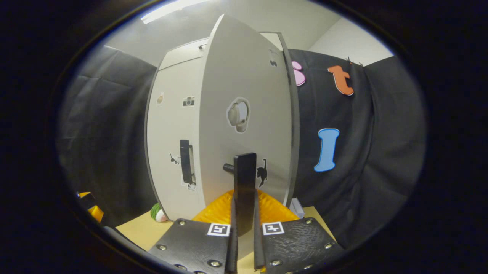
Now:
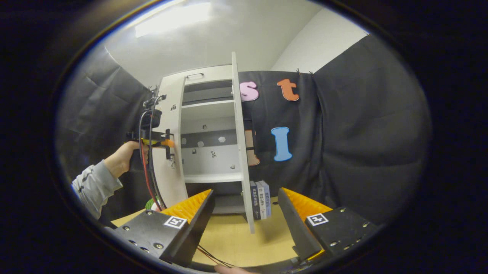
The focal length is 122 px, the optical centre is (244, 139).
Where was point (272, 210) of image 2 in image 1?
hidden
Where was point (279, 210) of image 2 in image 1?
hidden
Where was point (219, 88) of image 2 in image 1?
hidden
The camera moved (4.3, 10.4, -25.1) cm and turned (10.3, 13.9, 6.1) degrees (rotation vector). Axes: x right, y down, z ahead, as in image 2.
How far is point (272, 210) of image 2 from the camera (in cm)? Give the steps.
Match in image 1: hidden, so can't triangulate
Depth ≈ 74.0 cm
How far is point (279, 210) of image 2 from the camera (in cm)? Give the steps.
Match in image 1: hidden, so can't triangulate
Depth ≈ 72.3 cm
